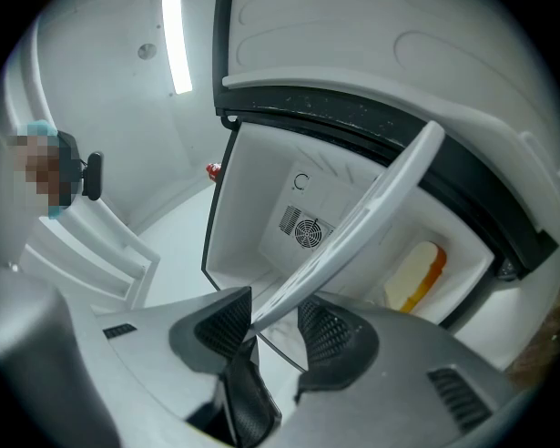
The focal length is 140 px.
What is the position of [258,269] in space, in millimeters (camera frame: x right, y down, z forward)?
(-70, 144, 424)

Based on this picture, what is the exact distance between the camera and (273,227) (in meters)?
0.45

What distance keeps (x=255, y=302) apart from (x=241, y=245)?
6.73 inches

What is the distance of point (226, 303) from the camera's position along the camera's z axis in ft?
0.22

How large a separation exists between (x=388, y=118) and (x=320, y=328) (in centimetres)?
14.3

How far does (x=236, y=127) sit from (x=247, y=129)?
0.083 feet

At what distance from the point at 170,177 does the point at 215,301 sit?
2.33 meters

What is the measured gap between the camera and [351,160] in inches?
5.36

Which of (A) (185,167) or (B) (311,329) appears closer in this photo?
(B) (311,329)

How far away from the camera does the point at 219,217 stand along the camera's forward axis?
0.930ft

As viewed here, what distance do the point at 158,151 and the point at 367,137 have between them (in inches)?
88.50

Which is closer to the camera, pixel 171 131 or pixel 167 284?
pixel 167 284

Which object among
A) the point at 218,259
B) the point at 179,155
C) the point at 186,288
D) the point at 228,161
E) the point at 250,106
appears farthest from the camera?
the point at 179,155

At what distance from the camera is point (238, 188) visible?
281mm

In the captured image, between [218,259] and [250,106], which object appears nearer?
[250,106]

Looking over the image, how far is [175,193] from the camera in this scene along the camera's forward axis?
165.9 cm

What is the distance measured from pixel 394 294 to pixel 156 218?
2173 millimetres

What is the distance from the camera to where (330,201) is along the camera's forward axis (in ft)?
1.12

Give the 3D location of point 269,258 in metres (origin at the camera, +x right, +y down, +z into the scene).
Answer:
(-0.038, 0.121, 0.475)

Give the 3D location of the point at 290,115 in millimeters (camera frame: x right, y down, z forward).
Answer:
(10, -109, 116)

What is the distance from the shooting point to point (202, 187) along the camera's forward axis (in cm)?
175.8

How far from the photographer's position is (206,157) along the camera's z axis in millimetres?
1994

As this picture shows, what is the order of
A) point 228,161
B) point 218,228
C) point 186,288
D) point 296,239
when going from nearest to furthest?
point 228,161, point 218,228, point 296,239, point 186,288
